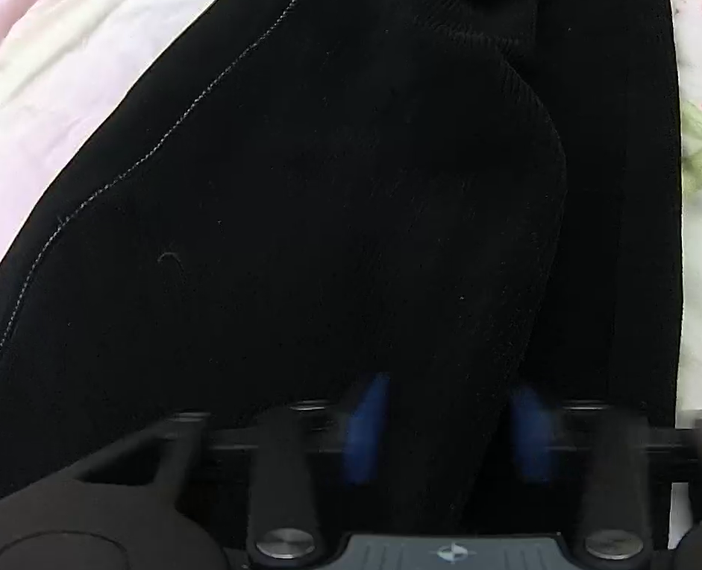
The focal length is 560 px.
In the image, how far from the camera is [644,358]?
0.161 m

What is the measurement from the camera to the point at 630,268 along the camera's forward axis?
17.3 centimetres

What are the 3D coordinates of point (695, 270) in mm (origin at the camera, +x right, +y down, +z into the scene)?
(120, -4, 170)

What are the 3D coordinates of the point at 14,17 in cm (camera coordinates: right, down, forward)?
(-32.5, -23.4, 40.8)

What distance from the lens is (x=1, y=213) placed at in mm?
300

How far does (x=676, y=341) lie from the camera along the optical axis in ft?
0.524

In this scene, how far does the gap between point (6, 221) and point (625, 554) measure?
0.349 meters

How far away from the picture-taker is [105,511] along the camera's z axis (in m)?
0.070

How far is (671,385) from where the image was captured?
0.508 ft

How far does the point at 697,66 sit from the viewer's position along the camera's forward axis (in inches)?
8.15

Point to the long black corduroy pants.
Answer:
(329, 170)

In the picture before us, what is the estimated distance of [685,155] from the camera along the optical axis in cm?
19.0
